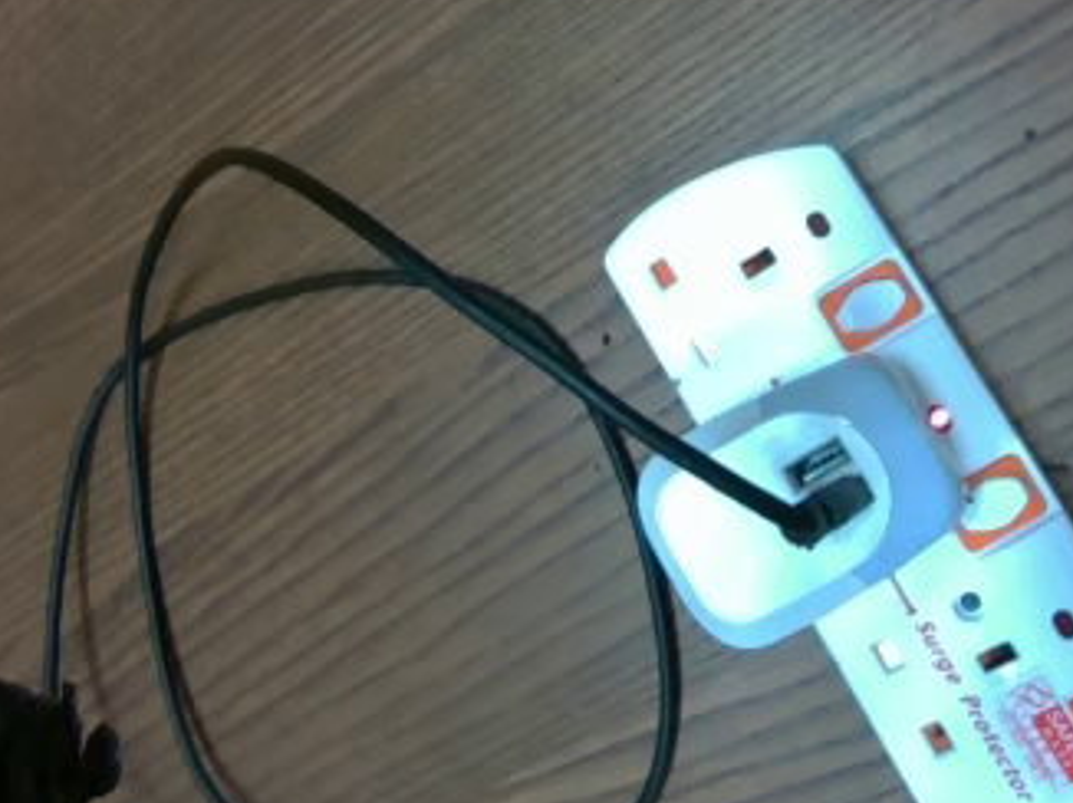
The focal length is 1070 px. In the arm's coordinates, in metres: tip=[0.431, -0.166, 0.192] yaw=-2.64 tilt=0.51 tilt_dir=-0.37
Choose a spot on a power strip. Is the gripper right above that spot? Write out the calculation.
Power strip: pixel (765, 278)
Going straight down, the gripper lands at: (813, 512)
Error right in the picture ≈ -0.022 m
Error up in the picture ≈ 0.046 m
Picture right, in the arm's axes = (cos(yaw), sin(yaw)) = (cos(-2.64), sin(-2.64)) = (-0.877, -0.481)
Picture up, in the arm's axes = (-sin(yaw), cos(yaw)) = (0.481, -0.877)
Move = error right × picture right + error up × picture up = -0.022 × (-0.877, -0.481) + 0.046 × (0.481, -0.877) = (0.041, -0.030) m
Target = tip + move = (0.431, -0.166) + (0.041, -0.030) = (0.472, -0.196) m
Distance to move = √(0.041² + (-0.030)²) = 0.051 m
Lined up (within 0.02 m)? 0.051 ≥ 0.02, so no
